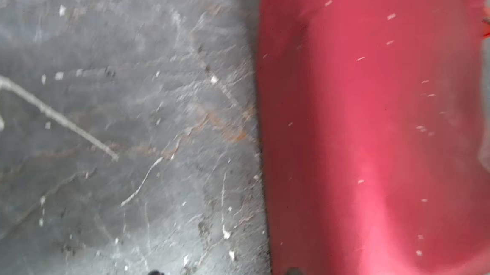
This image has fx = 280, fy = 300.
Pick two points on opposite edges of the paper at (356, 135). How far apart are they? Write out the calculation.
Real size ≈ 14.0 cm
Edge pixels: (260, 144), (487, 124)
Apparent size = √((487 − 260)² + (144 − 124)²) = 228 px
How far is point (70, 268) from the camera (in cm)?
14.2
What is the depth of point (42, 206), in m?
0.141
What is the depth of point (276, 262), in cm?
18.3
